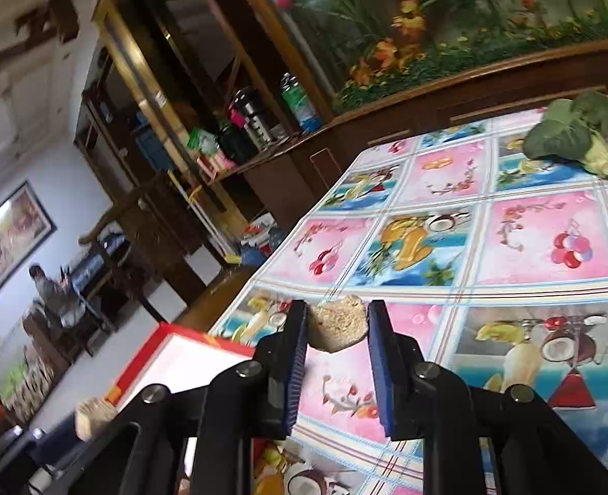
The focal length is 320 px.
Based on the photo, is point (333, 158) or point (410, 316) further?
point (333, 158)

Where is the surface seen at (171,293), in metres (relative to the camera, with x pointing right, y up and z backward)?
(-1.393, -0.490, -3.090)

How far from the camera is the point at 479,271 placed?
248mm

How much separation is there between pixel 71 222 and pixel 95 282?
175.5 cm

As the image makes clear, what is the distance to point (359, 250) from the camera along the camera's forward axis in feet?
1.263

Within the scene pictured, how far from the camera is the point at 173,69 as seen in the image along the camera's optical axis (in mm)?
1847

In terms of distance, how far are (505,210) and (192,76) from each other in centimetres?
227.8

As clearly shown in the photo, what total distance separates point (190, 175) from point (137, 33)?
1185mm

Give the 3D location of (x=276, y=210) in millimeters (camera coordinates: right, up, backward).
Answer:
(-162, 216, -1820)

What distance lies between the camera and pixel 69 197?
397.8 centimetres

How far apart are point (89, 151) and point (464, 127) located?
17.269 ft

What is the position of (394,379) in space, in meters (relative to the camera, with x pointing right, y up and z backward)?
(0.023, -0.035, -0.075)

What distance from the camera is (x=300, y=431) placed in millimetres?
223

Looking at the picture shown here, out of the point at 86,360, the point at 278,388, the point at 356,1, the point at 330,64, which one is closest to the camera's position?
the point at 278,388

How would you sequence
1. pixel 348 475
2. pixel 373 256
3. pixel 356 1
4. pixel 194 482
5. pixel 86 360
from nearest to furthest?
pixel 194 482, pixel 348 475, pixel 373 256, pixel 356 1, pixel 86 360

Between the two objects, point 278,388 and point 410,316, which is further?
point 410,316

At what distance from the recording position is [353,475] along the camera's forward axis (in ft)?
0.556

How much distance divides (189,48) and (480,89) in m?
2.002

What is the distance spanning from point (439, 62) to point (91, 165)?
501.3 centimetres

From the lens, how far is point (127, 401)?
1.157ft

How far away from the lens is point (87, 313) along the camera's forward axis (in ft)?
10.081

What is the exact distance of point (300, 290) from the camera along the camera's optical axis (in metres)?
0.385

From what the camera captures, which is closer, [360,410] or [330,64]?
[360,410]
